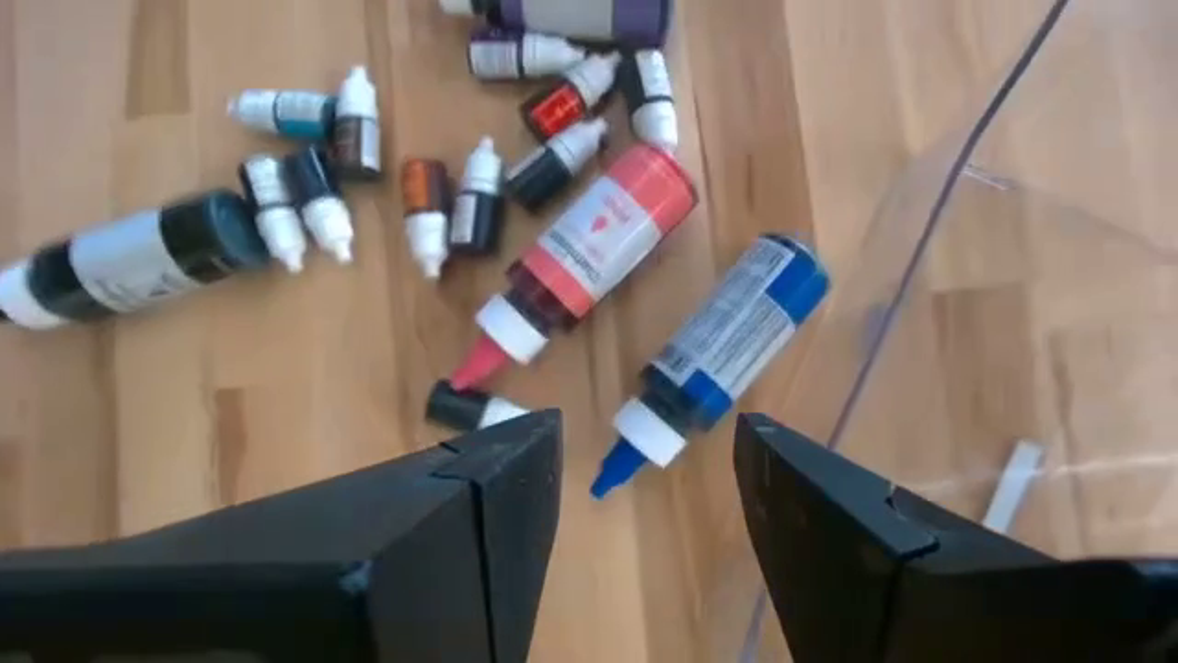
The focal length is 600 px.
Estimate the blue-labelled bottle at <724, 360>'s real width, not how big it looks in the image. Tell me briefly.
Best guess: 32 millimeters.
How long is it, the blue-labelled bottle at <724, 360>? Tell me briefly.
Estimated 122 millimeters.
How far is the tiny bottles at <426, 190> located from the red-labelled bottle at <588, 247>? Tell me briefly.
Around 76 millimeters, point to point.
